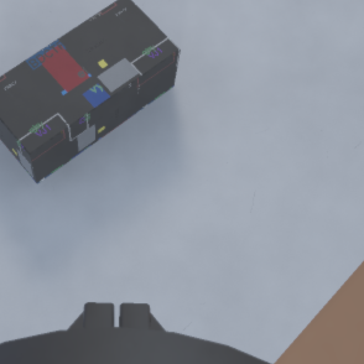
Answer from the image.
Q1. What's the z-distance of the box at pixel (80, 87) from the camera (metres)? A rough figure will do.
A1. 0.40

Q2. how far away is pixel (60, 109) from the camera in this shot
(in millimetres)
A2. 393

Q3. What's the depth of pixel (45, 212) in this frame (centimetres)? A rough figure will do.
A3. 41

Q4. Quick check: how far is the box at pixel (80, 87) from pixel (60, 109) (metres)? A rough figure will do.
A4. 0.02

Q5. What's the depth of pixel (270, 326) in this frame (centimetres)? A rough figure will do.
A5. 40

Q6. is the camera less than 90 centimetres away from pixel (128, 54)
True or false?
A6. true

